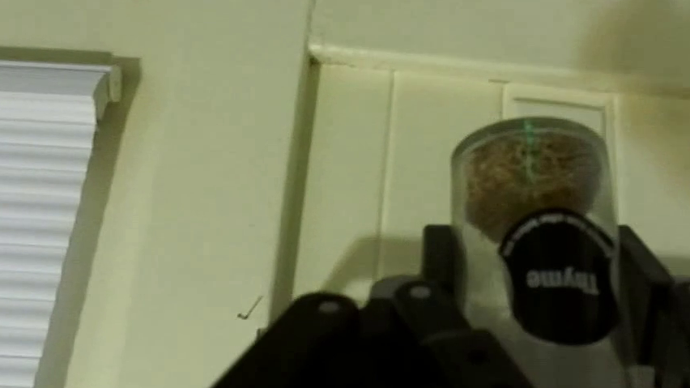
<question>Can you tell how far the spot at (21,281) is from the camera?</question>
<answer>486 mm from the camera.</answer>
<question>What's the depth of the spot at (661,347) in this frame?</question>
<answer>Approximately 123 mm.</answer>
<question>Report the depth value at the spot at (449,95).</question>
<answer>It's about 439 mm away.</answer>
